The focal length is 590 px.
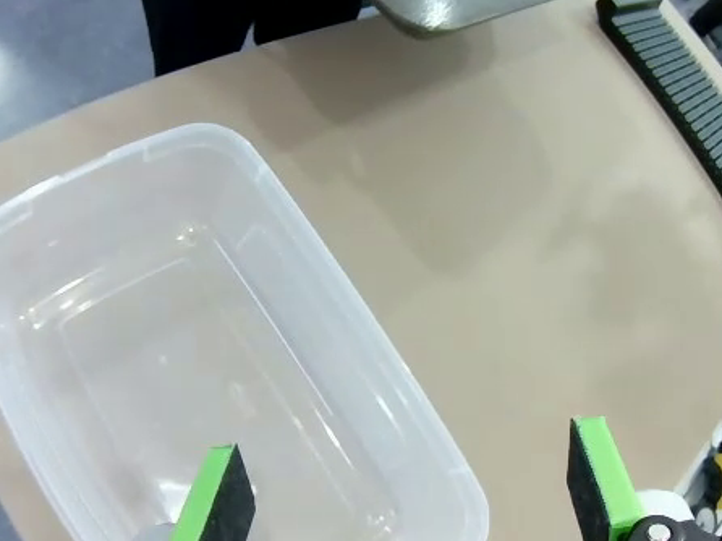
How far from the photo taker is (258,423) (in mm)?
410

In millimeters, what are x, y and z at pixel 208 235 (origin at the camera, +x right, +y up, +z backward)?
(-120, 27, -449)

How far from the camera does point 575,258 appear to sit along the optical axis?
0.580m

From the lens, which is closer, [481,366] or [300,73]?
[481,366]

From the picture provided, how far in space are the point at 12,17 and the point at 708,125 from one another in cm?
185.7

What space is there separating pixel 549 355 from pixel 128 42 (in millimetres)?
1576

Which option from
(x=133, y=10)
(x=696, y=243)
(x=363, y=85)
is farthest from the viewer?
(x=133, y=10)

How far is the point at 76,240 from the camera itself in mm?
382

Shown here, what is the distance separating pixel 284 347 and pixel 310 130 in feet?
0.672

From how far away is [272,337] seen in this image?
1.435 feet

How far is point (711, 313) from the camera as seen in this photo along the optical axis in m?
0.633

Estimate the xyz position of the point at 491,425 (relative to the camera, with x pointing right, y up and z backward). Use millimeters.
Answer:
(111, -130, -477)

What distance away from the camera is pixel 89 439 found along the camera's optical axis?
0.364 meters

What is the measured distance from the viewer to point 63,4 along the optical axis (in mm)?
1565

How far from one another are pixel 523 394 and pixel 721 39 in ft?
10.207

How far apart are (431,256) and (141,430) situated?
28.4 cm

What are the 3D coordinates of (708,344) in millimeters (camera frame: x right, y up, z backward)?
(414, -86, -613)

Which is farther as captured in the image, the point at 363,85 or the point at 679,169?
the point at 679,169

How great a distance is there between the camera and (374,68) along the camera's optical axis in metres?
0.581

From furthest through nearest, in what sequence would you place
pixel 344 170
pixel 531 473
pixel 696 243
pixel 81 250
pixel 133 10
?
pixel 133 10 → pixel 696 243 → pixel 344 170 → pixel 531 473 → pixel 81 250

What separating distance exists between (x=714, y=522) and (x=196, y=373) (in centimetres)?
72.4

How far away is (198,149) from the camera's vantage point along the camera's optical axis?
0.375m

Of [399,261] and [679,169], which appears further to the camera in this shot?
[679,169]
